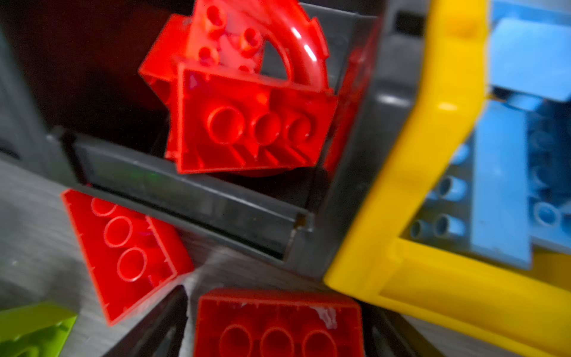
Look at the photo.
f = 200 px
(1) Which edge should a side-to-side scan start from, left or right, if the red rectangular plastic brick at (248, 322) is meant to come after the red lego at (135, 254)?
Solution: Left
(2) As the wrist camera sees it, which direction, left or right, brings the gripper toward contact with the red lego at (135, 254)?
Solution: Left
